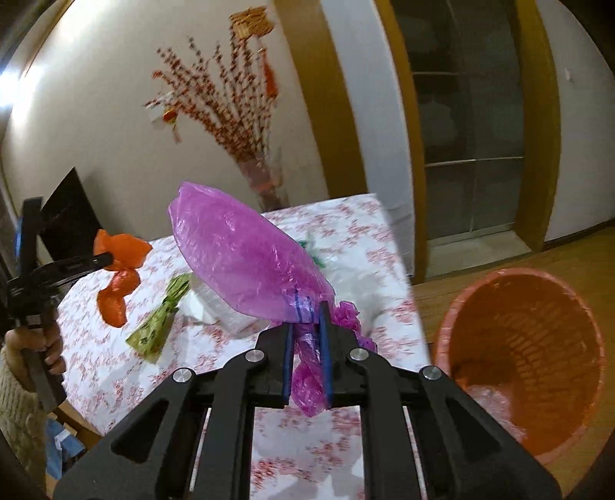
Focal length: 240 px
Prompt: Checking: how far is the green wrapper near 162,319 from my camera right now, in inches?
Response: 13.0

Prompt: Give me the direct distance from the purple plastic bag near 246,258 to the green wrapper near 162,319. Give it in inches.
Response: 13.2

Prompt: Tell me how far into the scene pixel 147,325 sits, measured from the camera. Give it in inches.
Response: 12.6

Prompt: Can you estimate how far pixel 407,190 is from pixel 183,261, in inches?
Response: 34.5

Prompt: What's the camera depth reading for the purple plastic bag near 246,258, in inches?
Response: 4.0

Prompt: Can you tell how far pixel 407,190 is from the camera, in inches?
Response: 36.4

